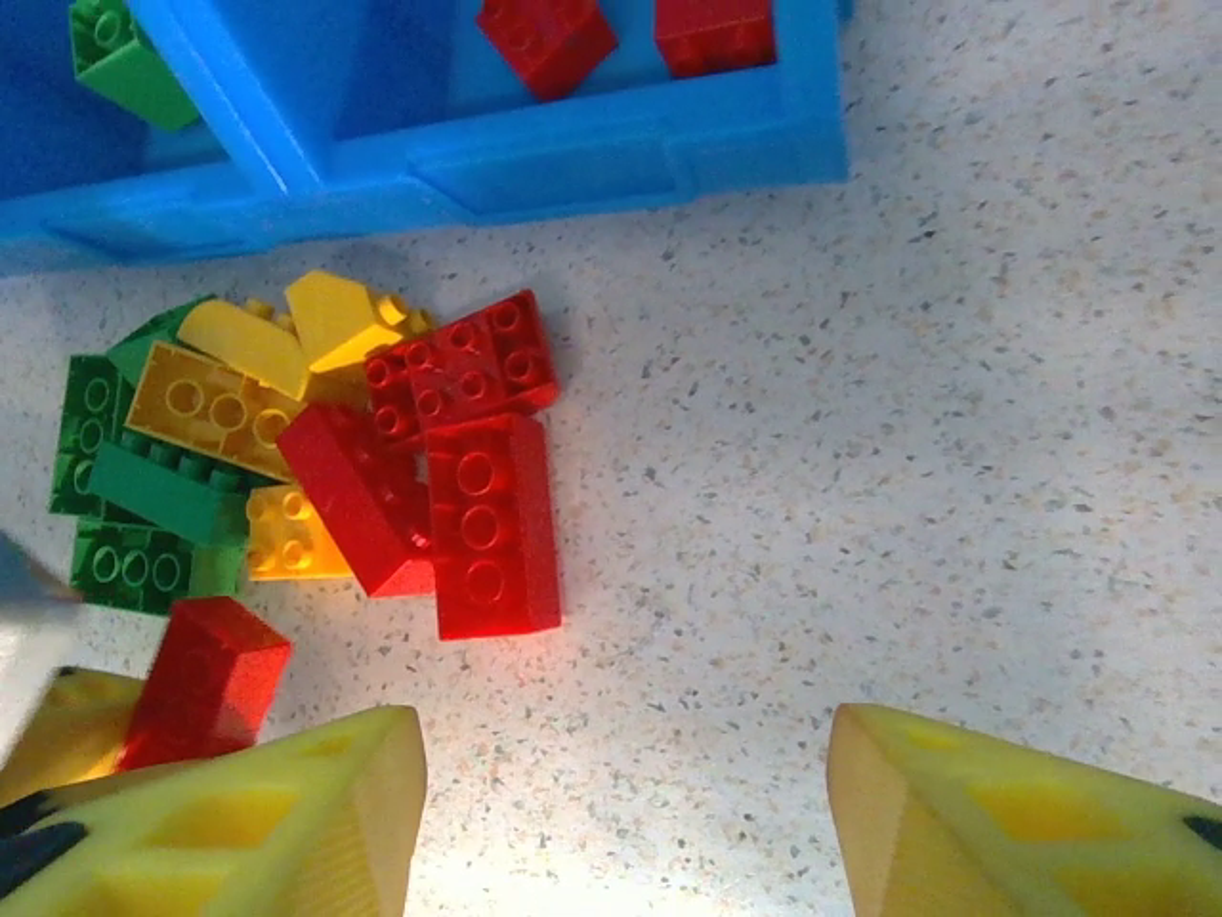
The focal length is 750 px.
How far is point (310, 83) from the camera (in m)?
0.203
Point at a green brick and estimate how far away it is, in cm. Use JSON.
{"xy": [134, 568], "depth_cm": 27.2}
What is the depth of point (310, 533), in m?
0.244
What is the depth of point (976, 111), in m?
0.204
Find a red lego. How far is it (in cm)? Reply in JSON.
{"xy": [214, 677], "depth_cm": 20.9}
